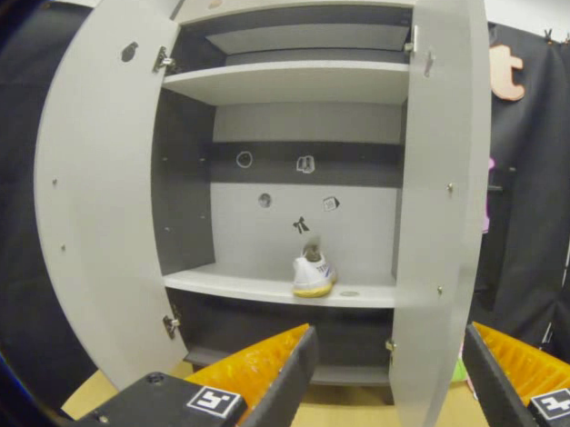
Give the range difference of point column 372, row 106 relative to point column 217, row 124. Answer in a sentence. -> I'd say -106mm.
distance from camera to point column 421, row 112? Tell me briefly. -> Looks like 306mm.
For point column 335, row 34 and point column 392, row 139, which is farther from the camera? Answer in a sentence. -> Point column 392, row 139 is the more distant one.
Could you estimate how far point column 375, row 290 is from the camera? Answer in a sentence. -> It's about 546mm away.
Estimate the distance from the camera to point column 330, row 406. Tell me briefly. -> Estimated at 522mm.
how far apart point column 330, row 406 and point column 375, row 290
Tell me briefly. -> ~335mm
